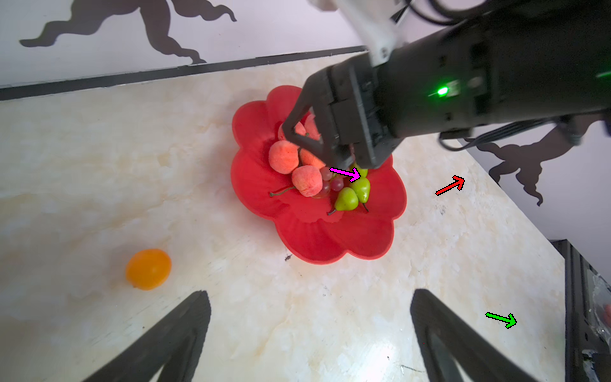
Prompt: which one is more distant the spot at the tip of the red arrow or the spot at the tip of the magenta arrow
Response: the spot at the tip of the red arrow

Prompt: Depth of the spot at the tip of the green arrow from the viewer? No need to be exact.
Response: 35 centimeters

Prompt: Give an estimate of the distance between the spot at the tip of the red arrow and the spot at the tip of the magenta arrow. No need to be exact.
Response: 33 centimeters

